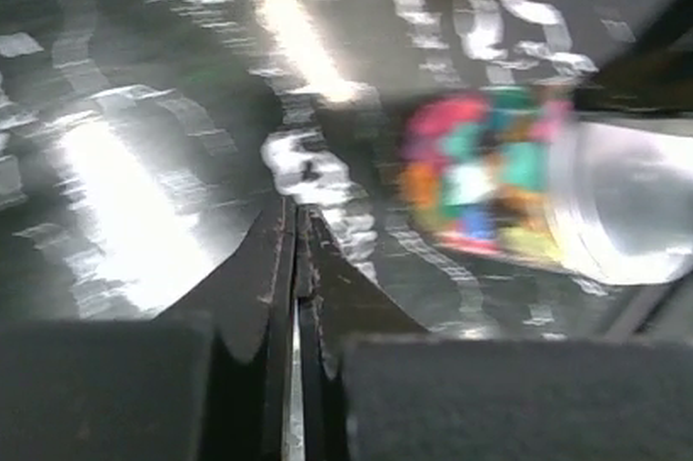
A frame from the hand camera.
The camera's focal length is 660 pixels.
Input: Fingertips: closer than 11 centimeters to the silver lid? Yes or no?
Output: No.
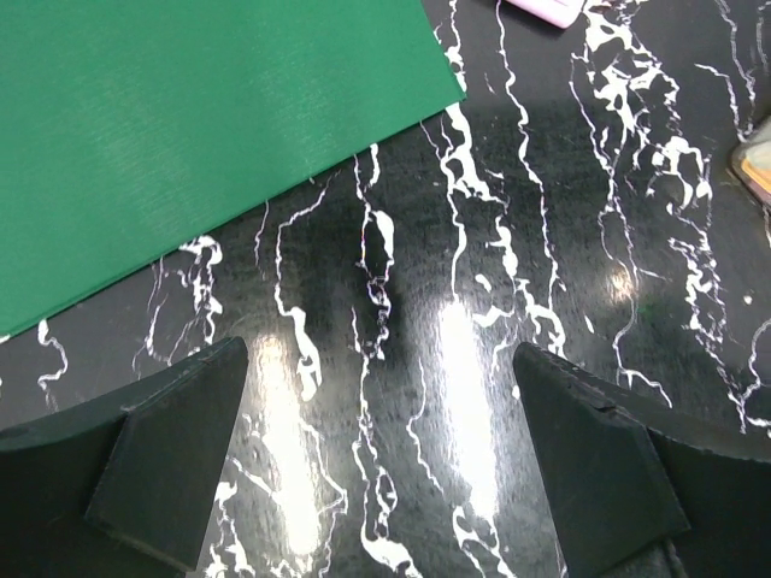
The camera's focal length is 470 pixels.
Input: Fingertips: closer than 10 centimeters to the green sheet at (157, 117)? Yes or no?
Output: No.
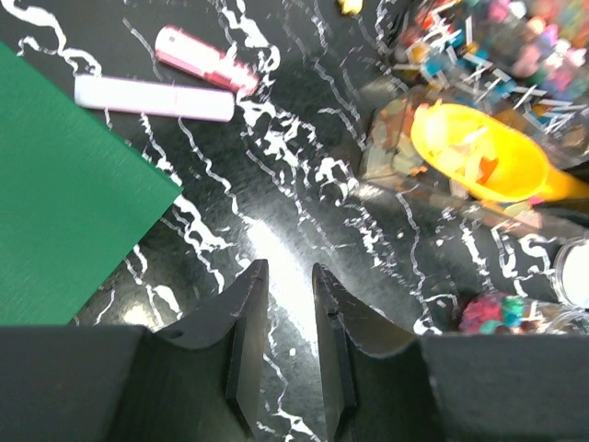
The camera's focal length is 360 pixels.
Input: Fingertips: closer than 20 centimeters to the yellow scoop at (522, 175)? Yes or no?
Output: No.
